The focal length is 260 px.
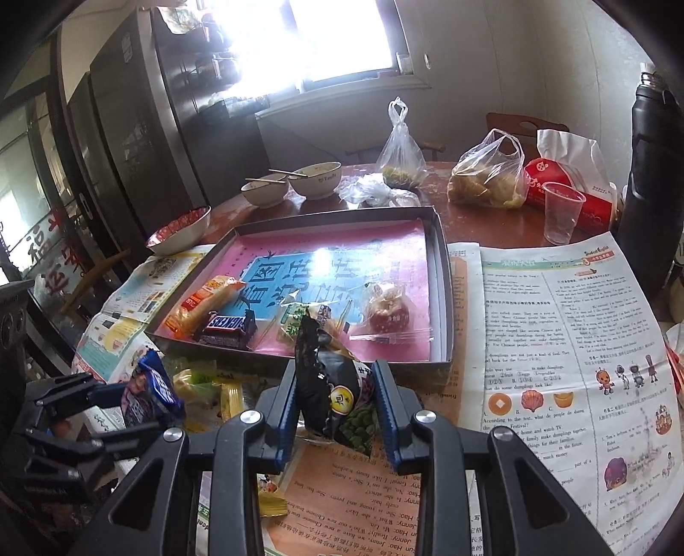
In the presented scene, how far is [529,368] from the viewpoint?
162mm

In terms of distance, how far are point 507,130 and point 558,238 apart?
0.89m

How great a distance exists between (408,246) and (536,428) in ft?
0.74

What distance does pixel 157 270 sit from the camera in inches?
17.60

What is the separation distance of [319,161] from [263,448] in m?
1.45

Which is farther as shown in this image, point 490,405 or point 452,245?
point 452,245

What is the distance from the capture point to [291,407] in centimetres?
8.7

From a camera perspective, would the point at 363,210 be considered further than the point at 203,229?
No

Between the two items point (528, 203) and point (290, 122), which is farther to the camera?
point (290, 122)

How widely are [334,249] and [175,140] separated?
89.2 cm

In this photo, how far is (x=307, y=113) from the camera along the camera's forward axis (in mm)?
1105

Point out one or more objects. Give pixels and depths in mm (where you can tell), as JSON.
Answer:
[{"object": "black snack pouch", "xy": [331, 385], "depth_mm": 88}, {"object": "box", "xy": [444, 299]}]

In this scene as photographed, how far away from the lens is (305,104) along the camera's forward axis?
1.07m

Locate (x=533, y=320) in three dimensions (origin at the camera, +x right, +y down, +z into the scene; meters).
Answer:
(0.178, 0.020, 0.193)

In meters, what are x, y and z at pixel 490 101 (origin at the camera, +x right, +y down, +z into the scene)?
(0.717, -0.940, 0.824)

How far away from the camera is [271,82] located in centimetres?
101.9

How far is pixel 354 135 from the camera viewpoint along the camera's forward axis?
1147 mm

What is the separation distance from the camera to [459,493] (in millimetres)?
45
